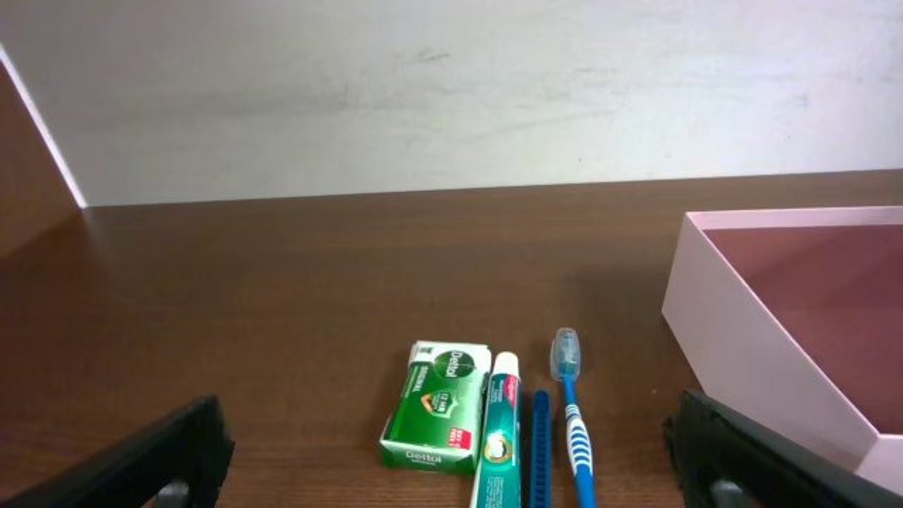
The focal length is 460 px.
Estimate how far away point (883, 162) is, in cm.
59.9
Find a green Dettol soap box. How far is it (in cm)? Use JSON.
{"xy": [433, 425], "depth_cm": 26.7}
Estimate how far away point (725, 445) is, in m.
0.077
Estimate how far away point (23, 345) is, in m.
0.399
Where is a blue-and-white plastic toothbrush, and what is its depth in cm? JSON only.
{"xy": [566, 346], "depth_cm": 32.5}
